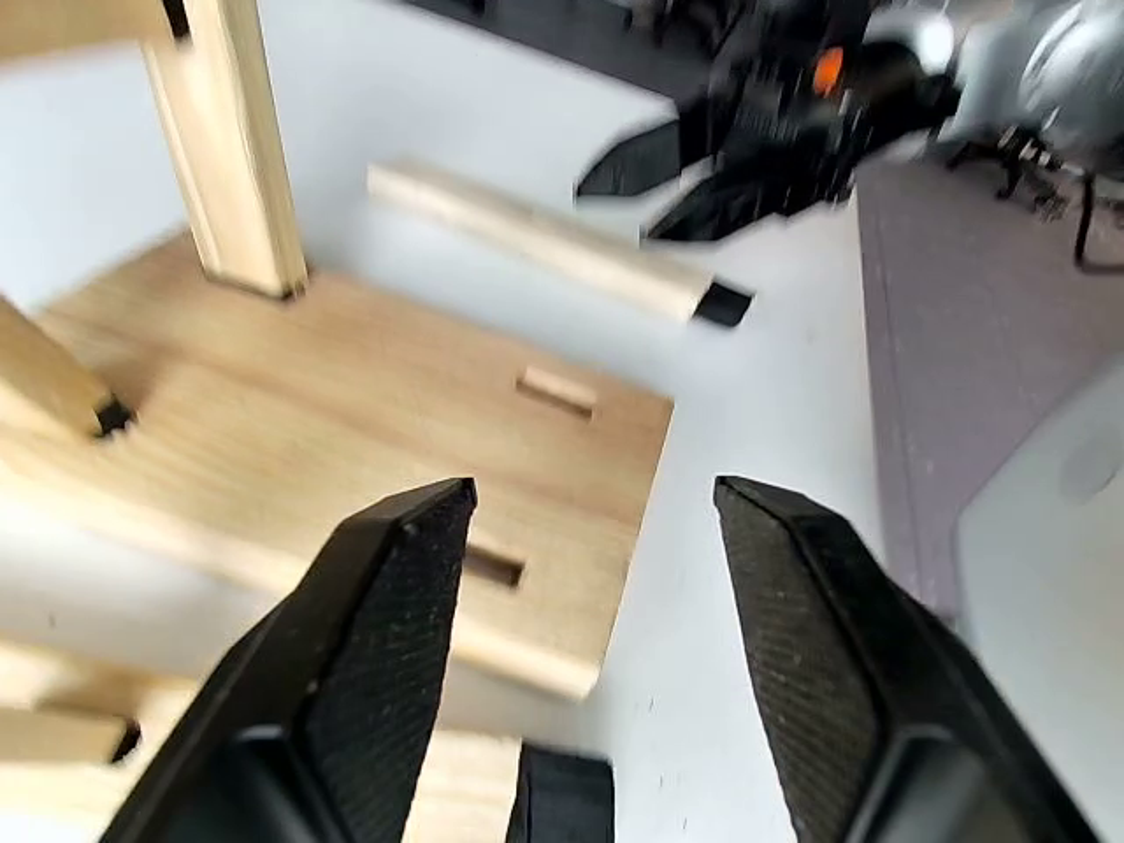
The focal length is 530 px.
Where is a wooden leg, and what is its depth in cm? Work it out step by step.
Pixel: (213, 92)
Opposite edges: (174, 160), (280, 140)
Size in pixels = √((280 - 174)² + (160 - 140)²) = 108 px
Actual size ≈ 3.8 cm
Distance = focal length · actual size / size in pixels = 530 · 3.8 / 108 = 18.6 cm
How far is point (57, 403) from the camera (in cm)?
15.4
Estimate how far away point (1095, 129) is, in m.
0.226
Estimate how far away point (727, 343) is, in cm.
33.2
